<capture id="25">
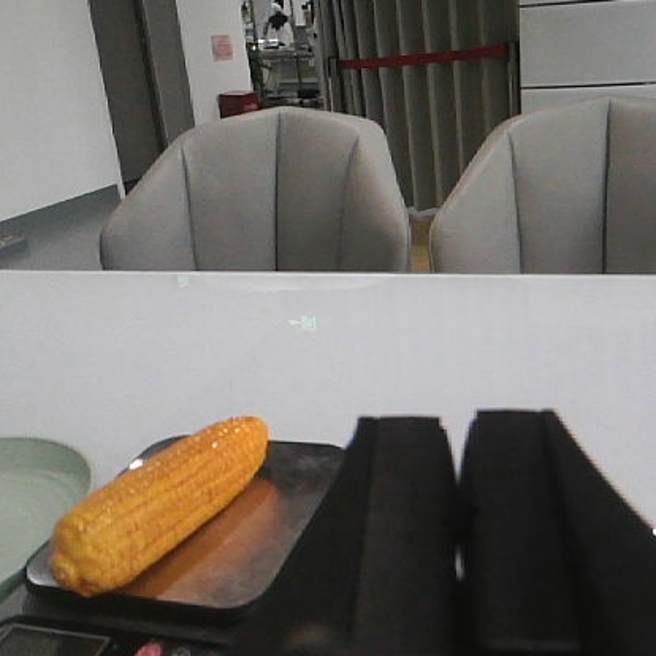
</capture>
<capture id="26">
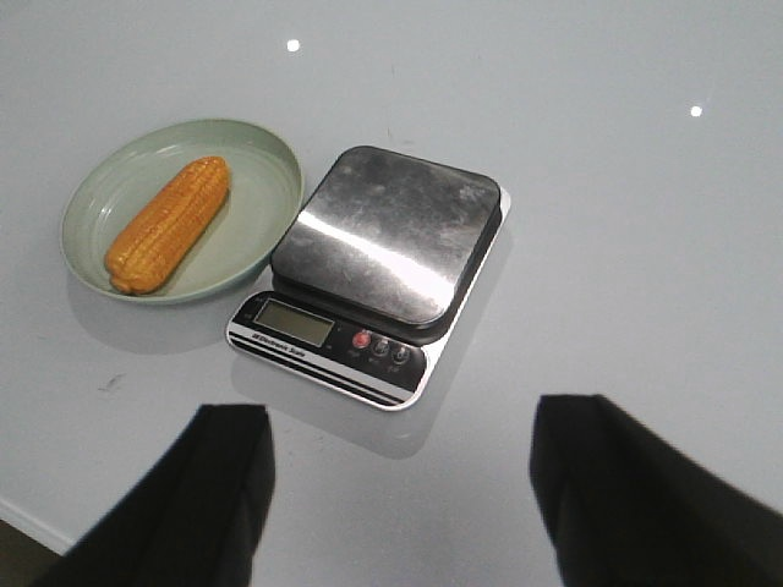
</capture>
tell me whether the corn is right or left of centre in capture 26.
left
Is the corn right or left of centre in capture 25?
left
